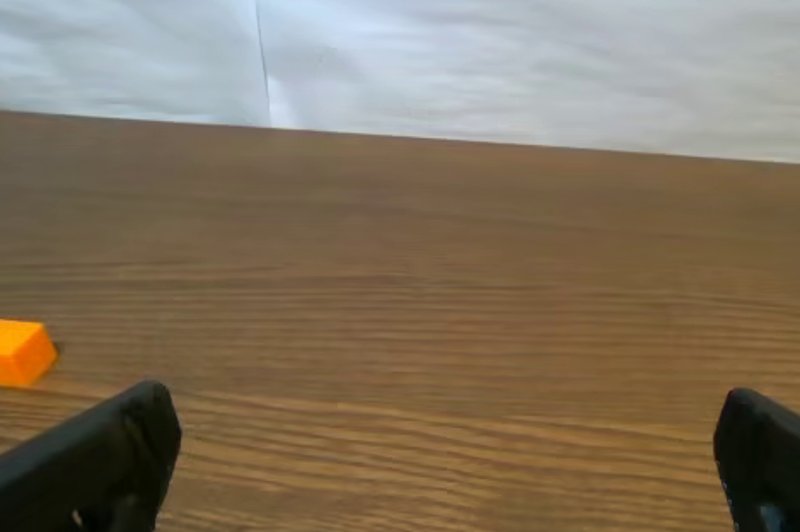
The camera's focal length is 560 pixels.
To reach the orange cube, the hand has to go left.
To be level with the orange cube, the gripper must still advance 163 millimetres.
